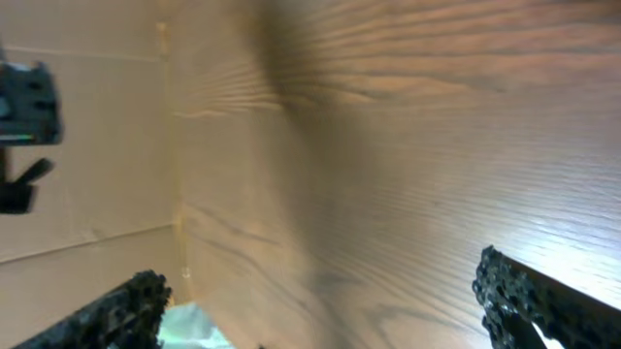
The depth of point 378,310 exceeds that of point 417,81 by 0.062 meters.
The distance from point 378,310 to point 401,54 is 0.237 meters.
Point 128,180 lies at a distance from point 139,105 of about 0.170 meters.
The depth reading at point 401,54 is 0.254 meters.
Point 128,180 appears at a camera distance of 0.699 meters.
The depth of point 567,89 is 0.176 meters.
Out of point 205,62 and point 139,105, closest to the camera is point 205,62.
